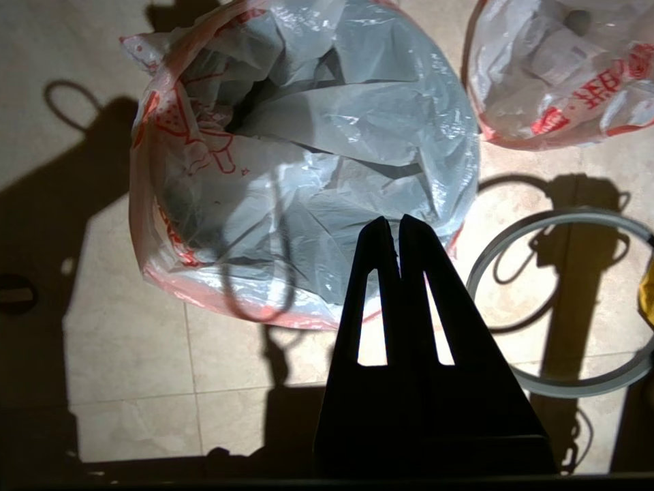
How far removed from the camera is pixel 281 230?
0.410 metres

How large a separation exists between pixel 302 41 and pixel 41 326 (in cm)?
56.9

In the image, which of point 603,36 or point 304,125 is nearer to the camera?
point 304,125

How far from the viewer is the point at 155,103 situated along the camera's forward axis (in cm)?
31.3

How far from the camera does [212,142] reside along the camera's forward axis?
349 millimetres

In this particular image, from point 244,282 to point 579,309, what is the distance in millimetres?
637

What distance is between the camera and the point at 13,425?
0.681 meters

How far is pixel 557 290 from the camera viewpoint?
72.6cm

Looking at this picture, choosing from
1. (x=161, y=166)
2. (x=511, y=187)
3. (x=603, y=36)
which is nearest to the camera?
(x=161, y=166)

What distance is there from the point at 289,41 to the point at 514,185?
0.461m

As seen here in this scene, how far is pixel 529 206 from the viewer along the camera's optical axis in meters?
0.678

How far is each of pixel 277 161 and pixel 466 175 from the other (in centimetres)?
16.9

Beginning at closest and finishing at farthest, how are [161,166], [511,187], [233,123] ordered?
[161,166] < [233,123] < [511,187]

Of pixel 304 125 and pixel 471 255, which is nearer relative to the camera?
pixel 304 125

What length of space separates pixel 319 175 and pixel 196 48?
0.151 meters

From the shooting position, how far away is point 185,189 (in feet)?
1.155

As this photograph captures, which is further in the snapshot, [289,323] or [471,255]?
[471,255]

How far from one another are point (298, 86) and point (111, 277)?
1.381 feet

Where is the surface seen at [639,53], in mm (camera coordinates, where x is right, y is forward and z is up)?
(277, 378, 171)

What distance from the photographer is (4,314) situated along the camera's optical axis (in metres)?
0.640

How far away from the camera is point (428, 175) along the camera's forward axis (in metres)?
0.356

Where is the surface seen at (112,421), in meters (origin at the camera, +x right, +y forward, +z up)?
(-0.334, 0.697, -0.273)

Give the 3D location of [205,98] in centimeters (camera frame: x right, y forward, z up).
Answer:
(-9.1, 33.3, 10.9)
